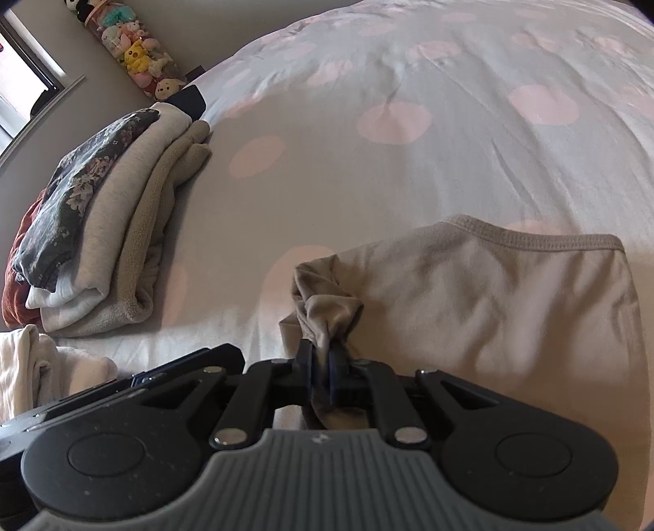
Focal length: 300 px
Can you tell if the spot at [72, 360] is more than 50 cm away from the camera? No
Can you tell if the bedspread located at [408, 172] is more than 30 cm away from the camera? No
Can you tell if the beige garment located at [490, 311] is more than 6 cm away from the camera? Yes
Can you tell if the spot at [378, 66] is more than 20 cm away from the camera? Yes
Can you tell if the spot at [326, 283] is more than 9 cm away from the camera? Yes
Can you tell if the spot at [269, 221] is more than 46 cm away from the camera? No
